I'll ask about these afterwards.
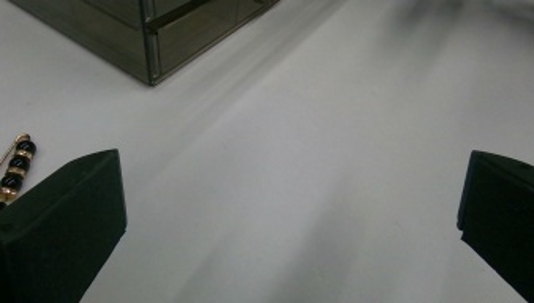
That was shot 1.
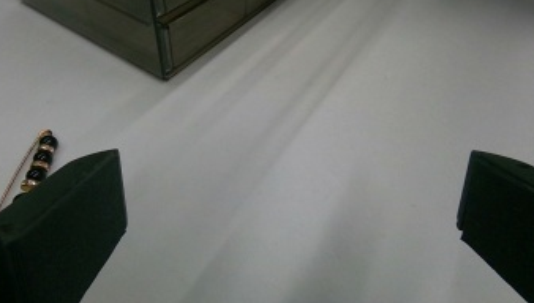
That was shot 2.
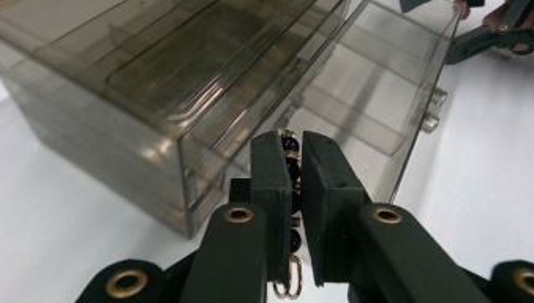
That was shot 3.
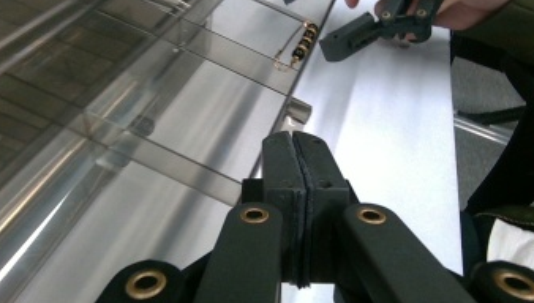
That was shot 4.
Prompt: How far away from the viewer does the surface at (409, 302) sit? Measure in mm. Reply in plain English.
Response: Roughly 50 millimetres.

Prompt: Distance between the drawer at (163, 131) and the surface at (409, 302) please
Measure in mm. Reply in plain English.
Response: Just about 205 millimetres.

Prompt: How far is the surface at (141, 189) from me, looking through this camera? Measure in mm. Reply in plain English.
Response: I'd say 202 millimetres.

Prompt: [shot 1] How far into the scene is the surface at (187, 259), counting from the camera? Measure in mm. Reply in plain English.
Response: Somewhere near 136 millimetres.

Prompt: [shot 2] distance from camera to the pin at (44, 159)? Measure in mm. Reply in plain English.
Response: Roughly 149 millimetres.

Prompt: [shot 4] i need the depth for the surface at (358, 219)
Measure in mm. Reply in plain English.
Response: It's about 71 millimetres away.

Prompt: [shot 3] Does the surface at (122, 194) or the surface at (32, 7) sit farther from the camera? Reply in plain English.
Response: The surface at (122, 194) is further.

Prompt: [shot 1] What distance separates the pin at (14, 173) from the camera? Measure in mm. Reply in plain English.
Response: 139 millimetres.

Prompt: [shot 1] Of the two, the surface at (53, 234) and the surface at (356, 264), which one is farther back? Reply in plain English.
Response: It's the surface at (356, 264).

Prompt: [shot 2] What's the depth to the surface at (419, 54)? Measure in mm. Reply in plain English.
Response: Its depth is about 237 millimetres.

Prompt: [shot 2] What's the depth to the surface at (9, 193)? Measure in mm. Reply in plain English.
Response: Close to 143 millimetres.

